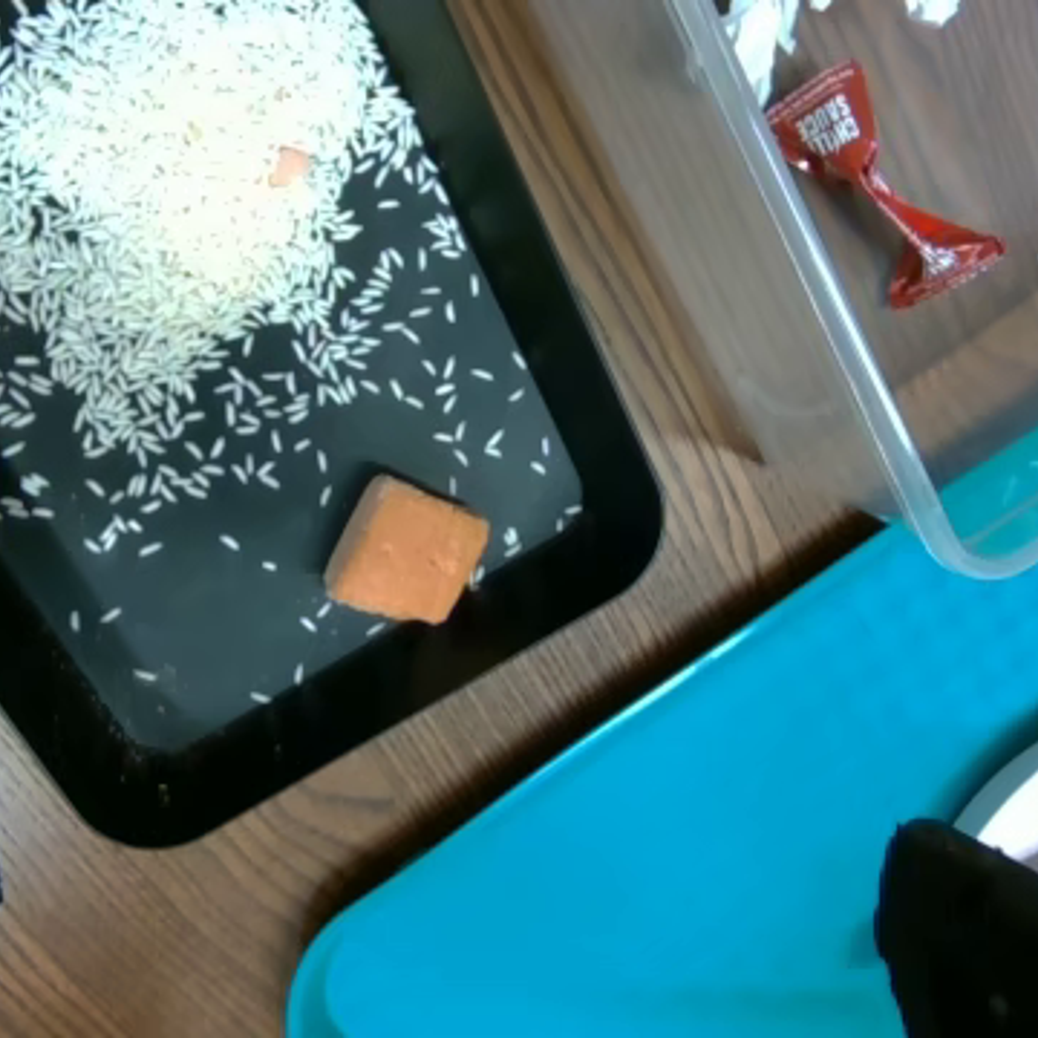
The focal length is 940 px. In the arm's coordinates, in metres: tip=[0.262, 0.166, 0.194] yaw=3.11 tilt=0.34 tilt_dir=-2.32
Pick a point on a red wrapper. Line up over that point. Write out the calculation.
Red wrapper: pixel (823, 119)
Where the gripper would land: (286, 503)
Error right in the picture ≈ 0.158 m
Error up in the picture ≈ 0.116 m
Picture right, in the arm's axes = (cos(yaw), sin(yaw)) = (cos(3.11), sin(3.11)) = (-1.000, 0.032)
Picture up, in the arm's axes = (-sin(yaw), cos(yaw)) = (-0.032, -1.000)
Move = error right × picture right + error up × picture up = 0.158 × (-1.000, 0.032) + 0.116 × (-0.032, -1.000) = (-0.162, -0.111) m
Target = tip + move = (0.262, 0.166) + (-0.162, -0.111) = (0.100, 0.055) m
Length of the move = √((-0.162)² + (-0.111)²) = 0.196 m
Already lined up (within 0.02 m)? 0.196 ≥ 0.02, so no
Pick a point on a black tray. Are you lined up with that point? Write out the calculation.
Black tray: pixel (183, 704)
Where the gripper would land: (286, 503)
Error right in the picture ≈ -0.033 m
Error up in the picture ≈ -0.063 m
Picture right, in the arm's axes = (cos(yaw), sin(yaw)) = (cos(3.11), sin(3.11)) = (-1.000, 0.032)
Picture up, in the arm's axes = (-sin(yaw), cos(yaw)) = (-0.032, -1.000)
Move = error right × picture right + error up × picture up = -0.033 × (-1.000, 0.032) + (-0.063) × (-0.032, -1.000) = (0.035, 0.062) m
Target = tip + move = (0.262, 0.166) + (0.035, 0.062) = (0.297, 0.228) m
Length of the move = √(0.035² + 0.062²) = 0.071 m
Lined up (within 0.02 m)? 0.071 ≥ 0.02, so no
